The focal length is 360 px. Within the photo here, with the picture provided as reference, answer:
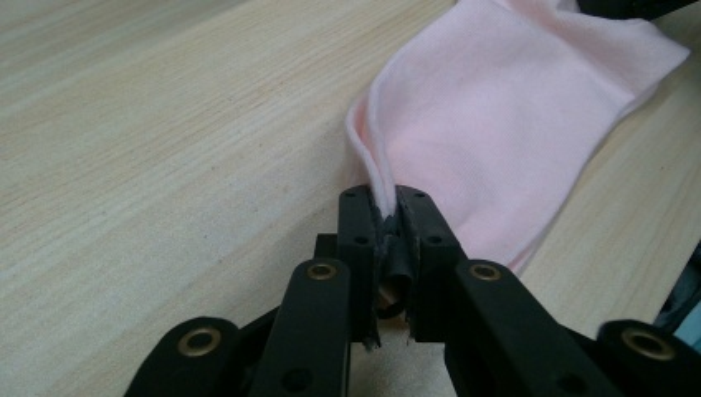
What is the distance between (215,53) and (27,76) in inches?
2.47

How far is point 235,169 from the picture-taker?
12.0 cm

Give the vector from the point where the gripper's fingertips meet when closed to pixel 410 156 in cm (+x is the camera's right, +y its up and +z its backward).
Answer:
(1.0, 2.1, -0.2)

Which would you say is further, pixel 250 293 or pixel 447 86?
pixel 447 86

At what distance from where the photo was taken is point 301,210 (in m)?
0.117

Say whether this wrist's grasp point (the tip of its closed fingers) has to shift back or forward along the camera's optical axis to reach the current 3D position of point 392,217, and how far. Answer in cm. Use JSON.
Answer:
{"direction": "back", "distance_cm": 2.4}

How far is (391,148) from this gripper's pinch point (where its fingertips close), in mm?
24

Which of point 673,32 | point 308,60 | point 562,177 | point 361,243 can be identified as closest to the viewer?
point 361,243

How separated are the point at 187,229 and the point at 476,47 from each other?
12.2 centimetres

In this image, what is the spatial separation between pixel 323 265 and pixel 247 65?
4.04 inches

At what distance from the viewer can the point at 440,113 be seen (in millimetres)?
127

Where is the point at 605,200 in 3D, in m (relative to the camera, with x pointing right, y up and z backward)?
(0.097, -0.001, -0.136)

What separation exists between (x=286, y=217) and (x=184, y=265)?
3.3 cm

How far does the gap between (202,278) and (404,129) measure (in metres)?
0.078

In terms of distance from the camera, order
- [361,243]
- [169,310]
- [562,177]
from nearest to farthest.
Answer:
[361,243] → [169,310] → [562,177]

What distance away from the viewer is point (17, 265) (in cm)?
9.9

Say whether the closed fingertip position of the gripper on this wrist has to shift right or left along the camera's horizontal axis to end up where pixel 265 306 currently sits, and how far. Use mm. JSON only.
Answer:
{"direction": "left", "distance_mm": 34}

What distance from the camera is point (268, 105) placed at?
0.132m

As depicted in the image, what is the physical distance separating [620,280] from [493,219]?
55 millimetres

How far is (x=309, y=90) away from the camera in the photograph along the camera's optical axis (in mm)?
137

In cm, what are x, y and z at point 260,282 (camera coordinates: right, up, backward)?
(-2.7, -2.5, -10.6)

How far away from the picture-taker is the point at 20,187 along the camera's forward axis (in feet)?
0.352

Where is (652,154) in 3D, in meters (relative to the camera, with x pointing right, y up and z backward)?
(0.126, 0.018, -0.149)

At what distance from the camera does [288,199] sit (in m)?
0.118

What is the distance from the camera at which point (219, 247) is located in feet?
0.356

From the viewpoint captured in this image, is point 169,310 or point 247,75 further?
point 247,75

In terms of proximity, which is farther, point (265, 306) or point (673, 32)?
point (673, 32)
